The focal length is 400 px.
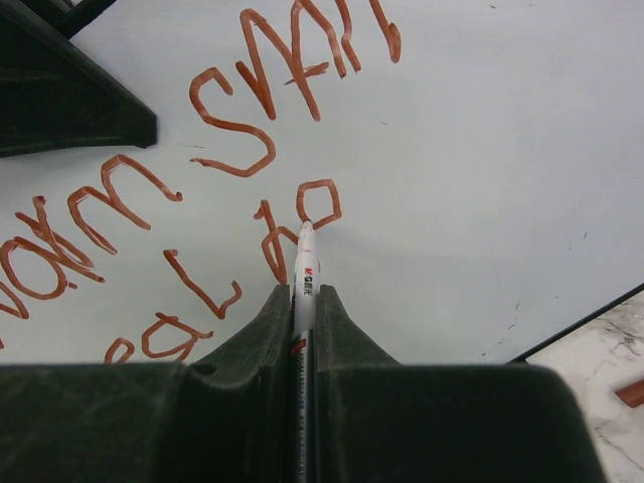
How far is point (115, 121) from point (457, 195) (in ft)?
0.472

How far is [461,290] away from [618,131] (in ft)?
0.347

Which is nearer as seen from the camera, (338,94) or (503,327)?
(338,94)

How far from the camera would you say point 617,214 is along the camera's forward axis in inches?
8.37

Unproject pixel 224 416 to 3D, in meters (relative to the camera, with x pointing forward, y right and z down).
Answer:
(0.035, -0.009, 0.015)

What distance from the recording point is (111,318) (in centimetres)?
18.0

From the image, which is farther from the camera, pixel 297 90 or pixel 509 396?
pixel 297 90

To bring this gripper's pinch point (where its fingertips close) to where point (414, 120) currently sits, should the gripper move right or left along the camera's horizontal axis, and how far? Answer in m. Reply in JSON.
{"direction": "right", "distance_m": 0.043}

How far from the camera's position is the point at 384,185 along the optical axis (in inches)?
6.80

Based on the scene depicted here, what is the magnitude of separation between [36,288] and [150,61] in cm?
10.7

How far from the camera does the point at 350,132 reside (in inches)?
6.23

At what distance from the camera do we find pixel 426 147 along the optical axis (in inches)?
6.60

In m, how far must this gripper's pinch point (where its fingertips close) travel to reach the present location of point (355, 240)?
0.045

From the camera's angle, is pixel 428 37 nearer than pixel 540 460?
No

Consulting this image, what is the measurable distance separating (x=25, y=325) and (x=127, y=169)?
90 mm

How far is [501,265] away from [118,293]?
0.189m

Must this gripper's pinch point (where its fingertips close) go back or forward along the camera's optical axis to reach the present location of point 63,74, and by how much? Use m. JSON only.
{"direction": "back", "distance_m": 0.024}

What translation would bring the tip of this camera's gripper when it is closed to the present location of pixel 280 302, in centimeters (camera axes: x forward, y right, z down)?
(-2.8, -0.8, -0.2)

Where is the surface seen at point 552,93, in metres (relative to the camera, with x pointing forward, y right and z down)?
(0.168, 0.098, -0.065)

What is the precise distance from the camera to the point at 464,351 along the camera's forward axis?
9.33 inches

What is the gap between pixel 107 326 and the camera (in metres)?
0.181

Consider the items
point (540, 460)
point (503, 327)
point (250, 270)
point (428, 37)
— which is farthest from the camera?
point (503, 327)

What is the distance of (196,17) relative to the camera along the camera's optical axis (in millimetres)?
130

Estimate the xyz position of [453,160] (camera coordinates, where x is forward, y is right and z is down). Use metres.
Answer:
(0.173, 0.056, -0.037)

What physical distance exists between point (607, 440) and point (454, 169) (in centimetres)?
24.0

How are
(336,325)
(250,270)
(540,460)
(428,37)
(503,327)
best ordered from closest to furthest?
(540,460) → (336,325) → (428,37) → (250,270) → (503,327)

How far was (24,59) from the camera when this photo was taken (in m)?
0.117
